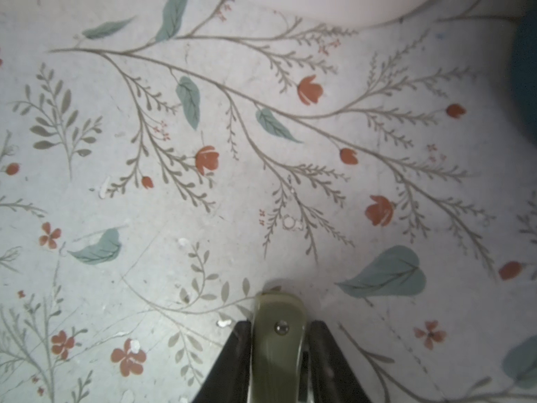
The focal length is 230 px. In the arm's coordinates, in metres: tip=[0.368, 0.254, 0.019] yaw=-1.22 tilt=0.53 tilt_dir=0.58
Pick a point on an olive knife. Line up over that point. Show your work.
Olive knife: at (279, 313)
Going straight down, the gripper lands at: (281, 336)
Error right in the picture: about 0.000 m
Error up in the picture: about 0.011 m
Picture right, in the arm's axes = (cos(yaw), sin(yaw)) = (cos(-1.22), sin(-1.22)) = (0.344, -0.939)
Picture up, in the arm's axes = (-sin(yaw), cos(yaw)) = (0.939, 0.344)
Move = error right * picture right + error up * picture up = 0.000 * (0.344, -0.939) + 0.011 * (0.939, 0.344) = (0.010, 0.004) m
Target = tip + move = (0.368, 0.254) + (0.010, 0.004) = (0.378, 0.258) m
Length of the move = sqrt(0.010^2 + 0.004^2) = 0.011 m
Lined up to begin with (within 0.02 m)? 0.011 < 0.02, so yes
